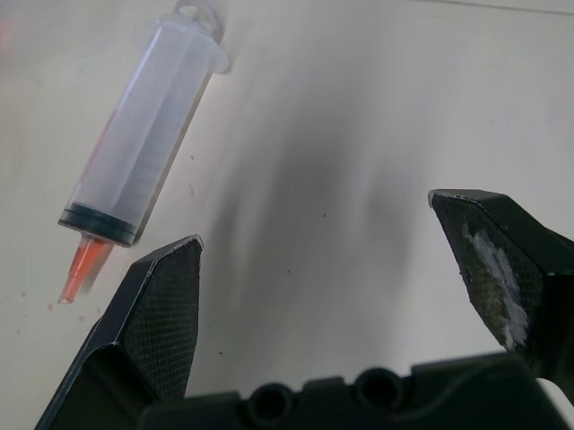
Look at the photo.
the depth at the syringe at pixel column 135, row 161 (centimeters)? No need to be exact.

19

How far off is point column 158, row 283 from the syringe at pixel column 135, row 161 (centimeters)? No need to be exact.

13

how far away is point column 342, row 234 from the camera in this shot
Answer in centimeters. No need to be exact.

18

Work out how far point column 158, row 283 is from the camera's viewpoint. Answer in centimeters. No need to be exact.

8

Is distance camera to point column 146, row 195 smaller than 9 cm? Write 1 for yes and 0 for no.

0

